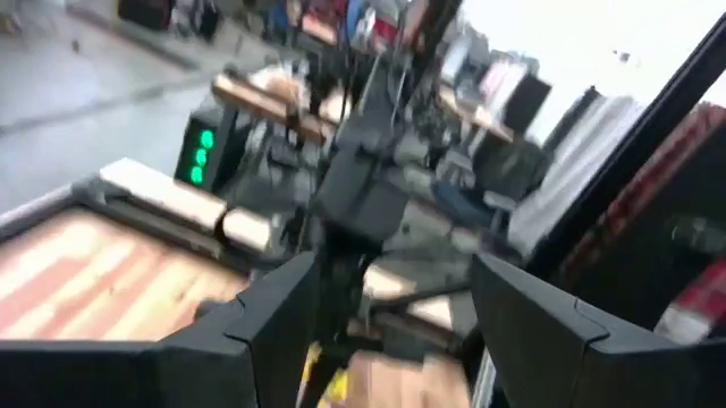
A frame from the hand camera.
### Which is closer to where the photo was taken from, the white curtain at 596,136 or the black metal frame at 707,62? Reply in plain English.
That's the black metal frame.

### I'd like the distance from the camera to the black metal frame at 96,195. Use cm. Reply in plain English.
About 60.9 centimetres from the camera.

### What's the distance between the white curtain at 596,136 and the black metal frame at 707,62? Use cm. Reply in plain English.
Roughly 348.4 centimetres in a straight line.

